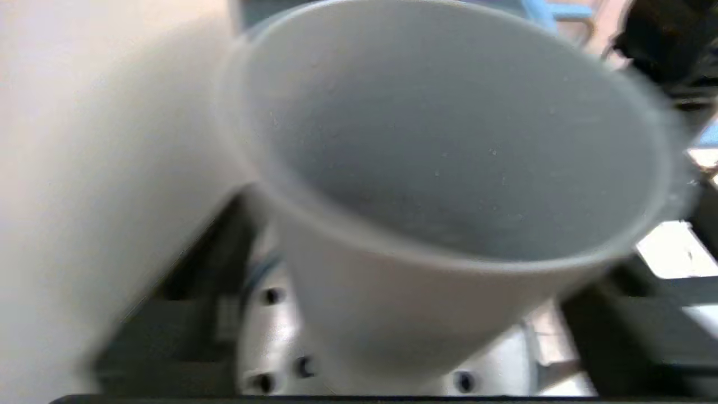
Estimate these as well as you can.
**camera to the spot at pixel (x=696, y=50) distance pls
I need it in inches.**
9.8 inches

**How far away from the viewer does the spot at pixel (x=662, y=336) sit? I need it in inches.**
2.8 inches

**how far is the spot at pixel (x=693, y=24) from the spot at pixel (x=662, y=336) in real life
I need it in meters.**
0.288 meters

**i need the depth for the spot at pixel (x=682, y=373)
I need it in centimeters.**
6.5 centimeters

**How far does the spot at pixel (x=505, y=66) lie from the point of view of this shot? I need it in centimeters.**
9.4 centimeters

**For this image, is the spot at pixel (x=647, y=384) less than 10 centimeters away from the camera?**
yep

